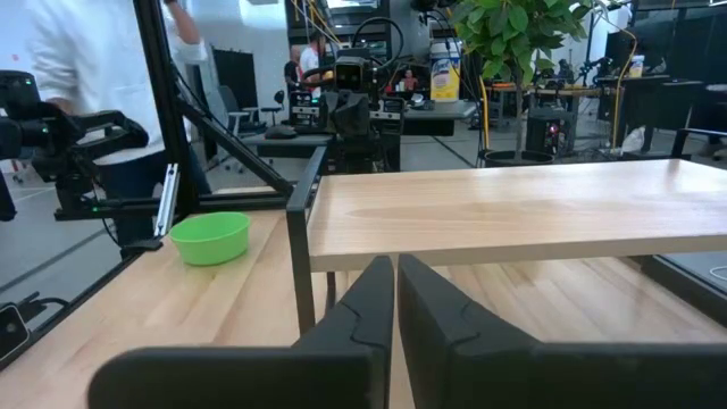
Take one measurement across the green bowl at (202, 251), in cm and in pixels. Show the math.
Real span ≈ 10.1 cm
Edges: (175, 244), (248, 234)
Span in pixels = √((248 − 175)² + (244 − 234)²) = 74 px
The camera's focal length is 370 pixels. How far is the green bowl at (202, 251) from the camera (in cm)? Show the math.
Distance = focal length × real span ÷ span in pixels = 370 × 10.1 ÷ 74 = 50.5 cm
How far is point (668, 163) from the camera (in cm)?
39.3
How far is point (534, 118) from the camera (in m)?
5.085
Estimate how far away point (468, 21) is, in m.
0.584
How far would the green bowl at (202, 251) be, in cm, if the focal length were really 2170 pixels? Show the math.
Distance = focal length × real span ÷ span in pixels = 2170 × 10.1 ÷ 74 = 296.2 cm
